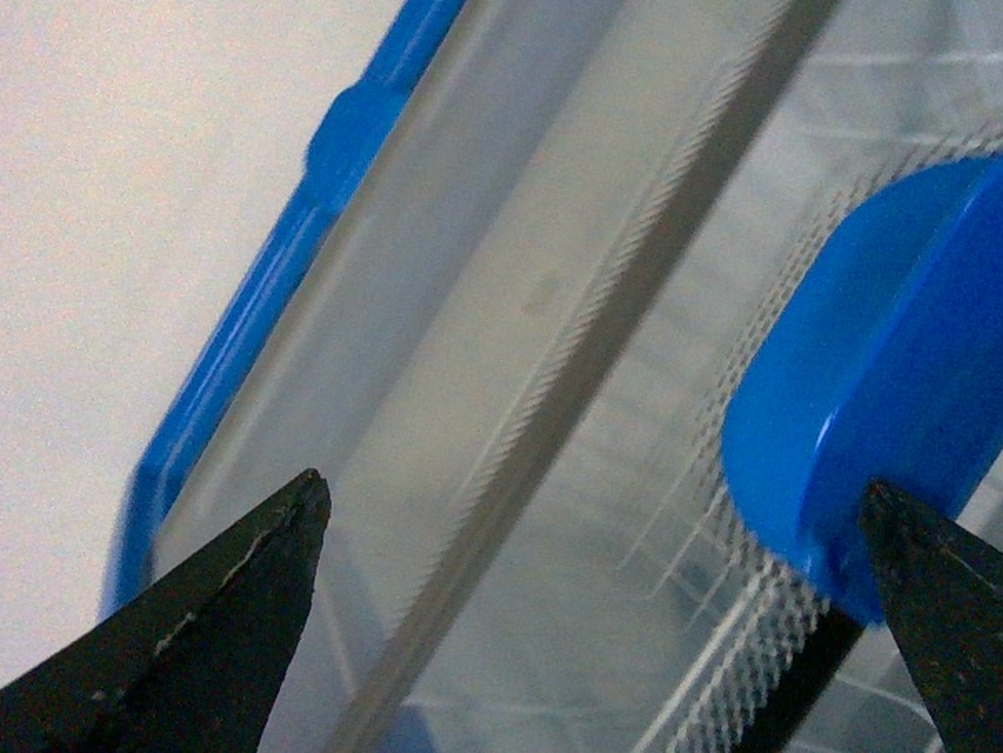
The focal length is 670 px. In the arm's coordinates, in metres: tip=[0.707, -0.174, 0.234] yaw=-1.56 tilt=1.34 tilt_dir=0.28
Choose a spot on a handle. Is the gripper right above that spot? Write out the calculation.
Handle: pixel (915, 355)
Going straight down, the gripper lands at: (651, 531)
Error right in the image ≈ 0.045 m
Error up in the image ≈ 0.014 m
Image right, in the arm's axes = (cos(yaw), sin(yaw)) = (cos(-1.56), sin(-1.56)) = (0.011, -1.000)
Image up, in the arm's axes = (-sin(yaw), cos(yaw)) = (1.000, 0.011)
Move = error right × image right + error up × image up = 0.045 × (0.011, -1.000) + 0.014 × (1.000, 0.011) = (0.014, -0.045) m
Goal = tip + move = (0.707, -0.174) + (0.014, -0.045) = (0.721, -0.219) m
Distance to move = √(0.014² + (-0.045)²) = 0.047 m
Lined up (within 0.02 m)? 0.047 ≥ 0.02, so no
